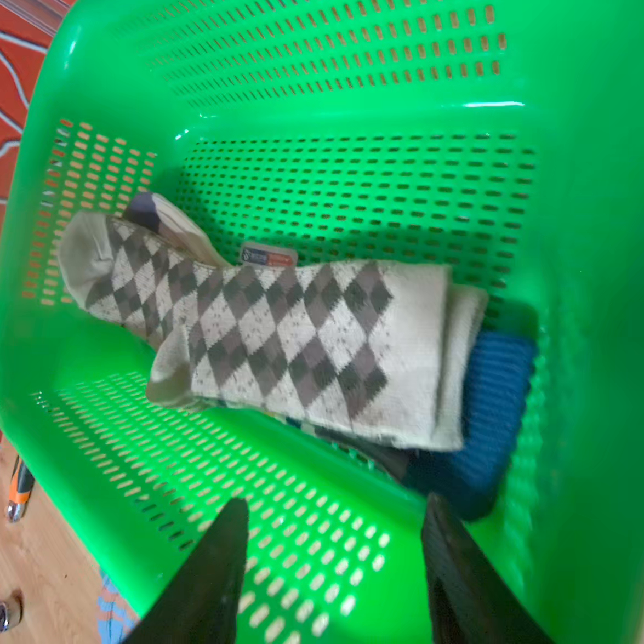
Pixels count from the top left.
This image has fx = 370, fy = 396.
(1) Which way in the onboard image, up or down, gets the tool pointing at the green basket at 334,56?
Solution: up
(2) how far is the argyle sock at 277,332 off the gripper centerline, left or right? [centimetres]
Solution: left by 3
(3) Relative to the hand, does the blue cuff at 499,395 fall on the left or right?
Solution: right
(4) What is the remaining forward travel for the fingers to reach the blue cuff at 499,395? [centimetres] Digits only.
Solution: 6
(5) distance from camera to the green basket at 334,56? [centimetres] Digits only.
Solution: 20
(6) How far in front of the tool tip does the argyle sock at 277,332 sit along the approach axis, ignoring sideways offset? [centimetres] Digits only.
Solution: 11
